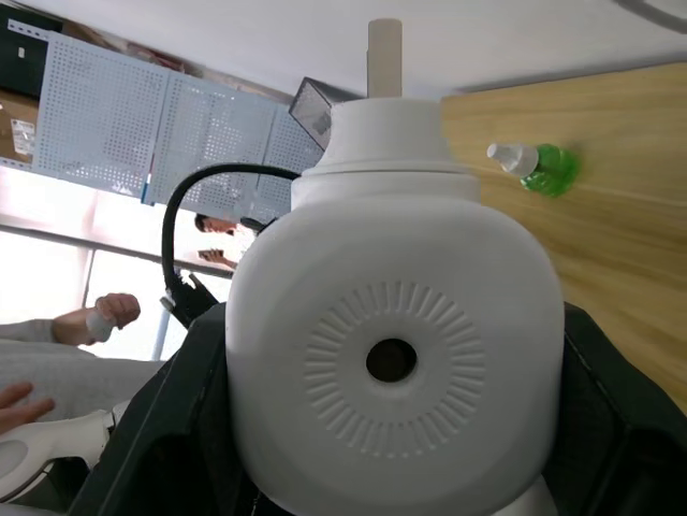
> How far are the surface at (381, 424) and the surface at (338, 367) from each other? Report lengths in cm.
1.2 cm
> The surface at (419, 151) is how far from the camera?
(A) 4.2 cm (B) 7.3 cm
B
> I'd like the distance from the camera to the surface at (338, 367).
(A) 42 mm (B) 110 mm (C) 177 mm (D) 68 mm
D
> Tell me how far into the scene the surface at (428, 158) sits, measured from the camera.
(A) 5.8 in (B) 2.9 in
B
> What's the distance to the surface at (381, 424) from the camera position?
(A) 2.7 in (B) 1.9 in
A
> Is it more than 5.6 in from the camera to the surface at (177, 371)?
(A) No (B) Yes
A
